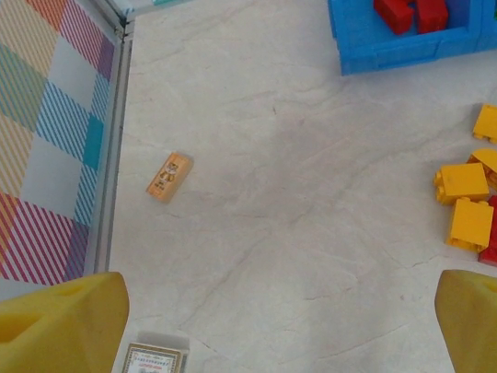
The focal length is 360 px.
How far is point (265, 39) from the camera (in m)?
0.530
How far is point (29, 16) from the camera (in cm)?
47.8
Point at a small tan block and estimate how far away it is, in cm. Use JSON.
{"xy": [169, 175], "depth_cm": 44.7}
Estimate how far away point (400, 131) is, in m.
0.418
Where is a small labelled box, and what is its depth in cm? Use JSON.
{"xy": [155, 358], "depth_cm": 35.3}
